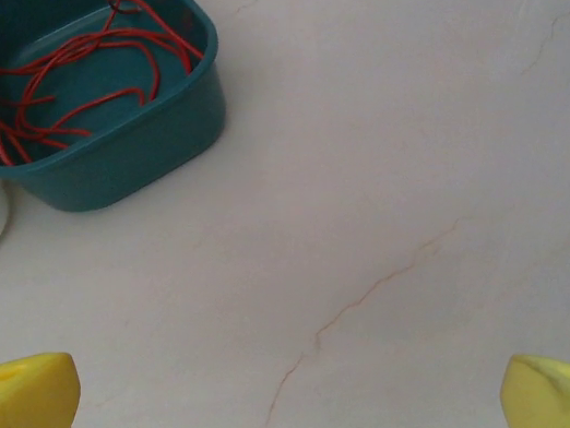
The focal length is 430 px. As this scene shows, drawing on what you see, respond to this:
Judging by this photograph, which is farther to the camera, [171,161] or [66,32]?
[66,32]

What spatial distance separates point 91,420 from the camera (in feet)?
0.708

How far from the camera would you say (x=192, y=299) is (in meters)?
0.242

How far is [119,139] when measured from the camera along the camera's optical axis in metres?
0.239

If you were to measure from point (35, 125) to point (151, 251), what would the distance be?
0.161m

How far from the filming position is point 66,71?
0.369 meters

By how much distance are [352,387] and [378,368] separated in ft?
0.051

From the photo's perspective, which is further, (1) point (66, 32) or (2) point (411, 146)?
(1) point (66, 32)

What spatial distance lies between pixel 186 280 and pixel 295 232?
0.070 m

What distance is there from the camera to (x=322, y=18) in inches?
14.02

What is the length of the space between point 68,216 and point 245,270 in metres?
0.134

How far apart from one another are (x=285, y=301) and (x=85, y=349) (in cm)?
11.5

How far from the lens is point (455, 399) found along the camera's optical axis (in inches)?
7.68

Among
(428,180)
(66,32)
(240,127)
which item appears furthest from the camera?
(66,32)

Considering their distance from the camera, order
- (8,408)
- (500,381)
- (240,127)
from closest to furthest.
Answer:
1. (8,408)
2. (500,381)
3. (240,127)

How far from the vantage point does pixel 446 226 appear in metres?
0.241

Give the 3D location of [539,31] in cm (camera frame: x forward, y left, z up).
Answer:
(30.8, -18.3, 13.1)

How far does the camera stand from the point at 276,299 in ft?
0.769

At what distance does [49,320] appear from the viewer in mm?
250

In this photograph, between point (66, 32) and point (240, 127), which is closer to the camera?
point (240, 127)

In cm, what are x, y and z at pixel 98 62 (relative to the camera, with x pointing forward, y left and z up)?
(36.8, 16.0, 13.0)

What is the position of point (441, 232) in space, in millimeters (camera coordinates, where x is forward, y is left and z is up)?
(240, -88, -10)

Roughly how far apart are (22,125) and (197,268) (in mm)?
193
